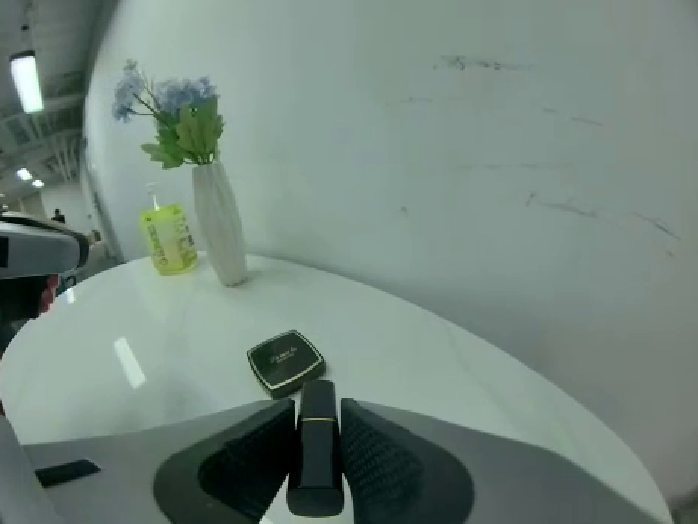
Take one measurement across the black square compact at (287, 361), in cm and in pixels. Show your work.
Physical size ≈ 6.7 cm
Edges: (257, 380), (314, 345)
Apparent size = √((314 - 257)² + (380 - 345)²) = 67 px
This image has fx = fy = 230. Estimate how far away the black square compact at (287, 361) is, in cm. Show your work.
Distance from the camera = focal length × physical size / apparent size = 230 × 6.7 / 67 = 23.0 cm
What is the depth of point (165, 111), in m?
0.237
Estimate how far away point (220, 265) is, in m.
0.382
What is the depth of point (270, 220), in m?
0.478
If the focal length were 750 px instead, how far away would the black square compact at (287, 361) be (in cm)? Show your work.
Distance from the camera = focal length × physical size / apparent size = 750 × 6.7 / 67 = 75.0 cm
